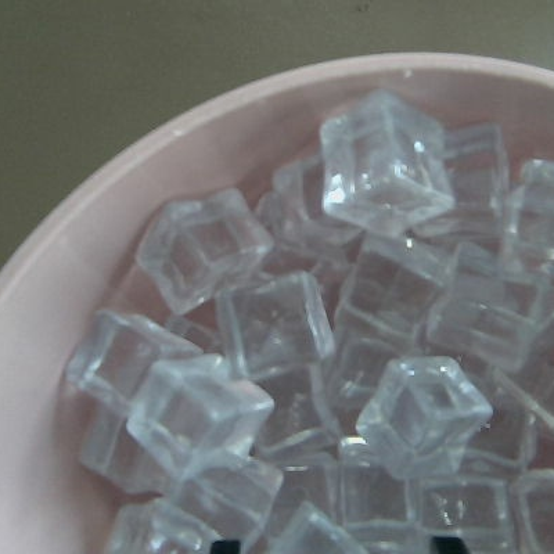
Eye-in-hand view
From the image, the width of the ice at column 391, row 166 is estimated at 1.0 inches.
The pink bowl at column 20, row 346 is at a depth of 5.2 inches.
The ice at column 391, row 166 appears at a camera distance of 5.2 inches.
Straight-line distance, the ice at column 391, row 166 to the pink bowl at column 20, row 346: 3.3 inches.
